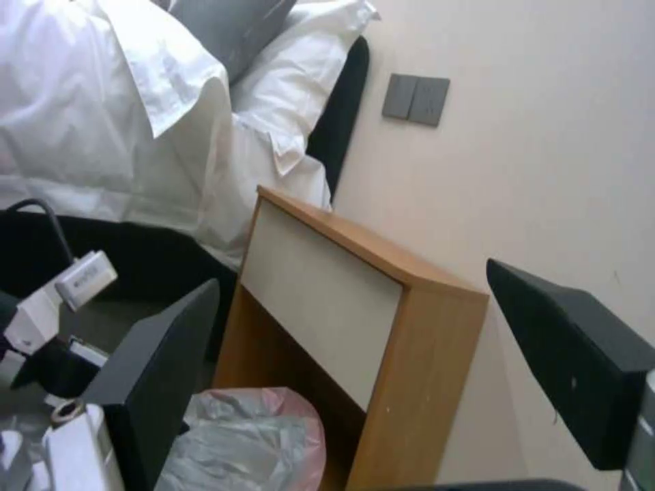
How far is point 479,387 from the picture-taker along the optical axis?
67.7 centimetres

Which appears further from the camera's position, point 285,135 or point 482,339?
point 285,135

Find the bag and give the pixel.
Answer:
[253,436]

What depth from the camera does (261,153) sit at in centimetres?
77.9

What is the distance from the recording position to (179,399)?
0.095m

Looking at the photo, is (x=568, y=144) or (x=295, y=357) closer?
(x=568, y=144)

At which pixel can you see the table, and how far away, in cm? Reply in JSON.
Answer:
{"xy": [321, 300], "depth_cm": 55.0}

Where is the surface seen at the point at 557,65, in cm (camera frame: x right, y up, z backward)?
(44.9, 26.7, -63.8)

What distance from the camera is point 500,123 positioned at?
701 millimetres

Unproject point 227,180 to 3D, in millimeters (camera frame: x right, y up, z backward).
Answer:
(-202, 102, -673)

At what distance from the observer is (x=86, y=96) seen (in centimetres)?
49.1

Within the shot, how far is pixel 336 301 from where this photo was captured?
1.731 ft

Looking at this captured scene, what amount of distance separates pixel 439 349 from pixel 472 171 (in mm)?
337

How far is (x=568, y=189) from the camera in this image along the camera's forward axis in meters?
0.606

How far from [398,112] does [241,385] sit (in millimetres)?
652

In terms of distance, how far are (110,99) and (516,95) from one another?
0.754 metres

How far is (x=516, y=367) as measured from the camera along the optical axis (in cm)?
63.4

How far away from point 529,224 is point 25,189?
2.770 ft

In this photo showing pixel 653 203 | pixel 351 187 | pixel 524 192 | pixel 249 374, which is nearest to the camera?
pixel 653 203
